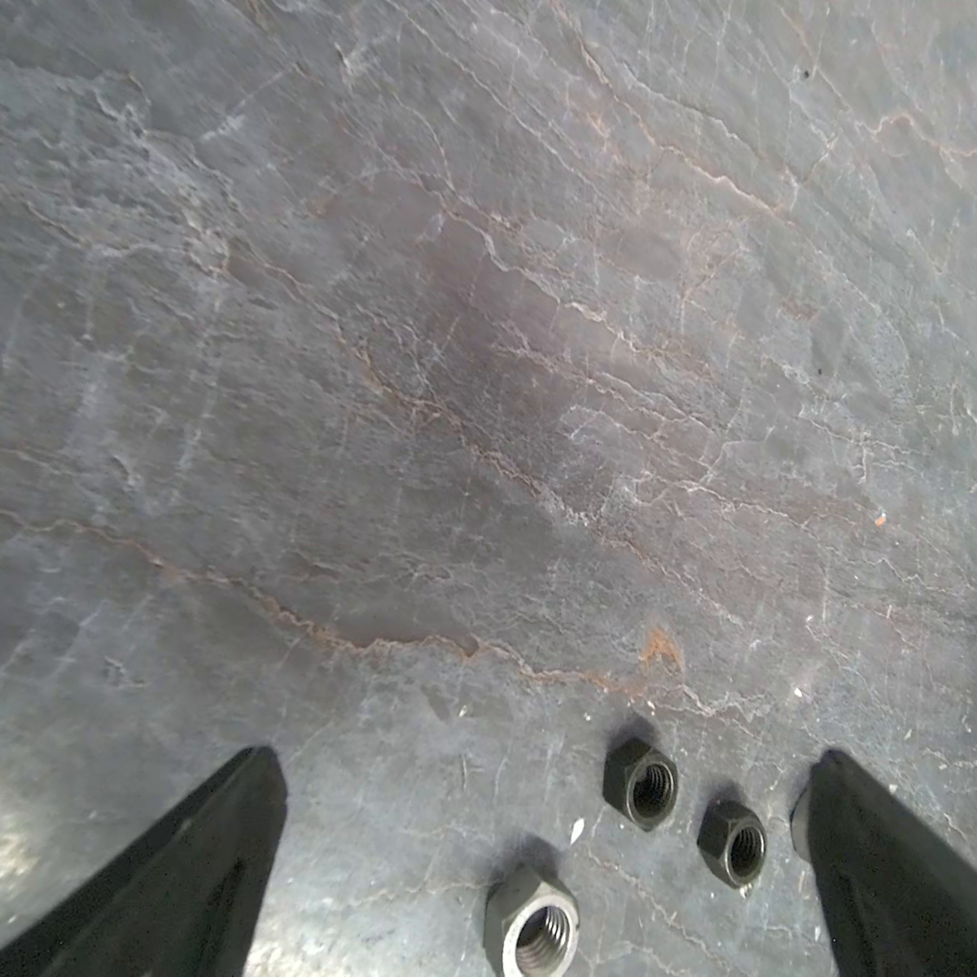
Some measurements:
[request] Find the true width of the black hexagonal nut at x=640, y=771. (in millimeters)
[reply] Around 25 millimeters, I'd say.
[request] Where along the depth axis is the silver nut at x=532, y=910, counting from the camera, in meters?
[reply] The depth is 0.147 meters.
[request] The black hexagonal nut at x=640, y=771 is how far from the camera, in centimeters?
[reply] Roughly 16.6 centimeters.
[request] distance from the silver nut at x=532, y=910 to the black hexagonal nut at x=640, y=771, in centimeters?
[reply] Approximately 4.6 centimeters.
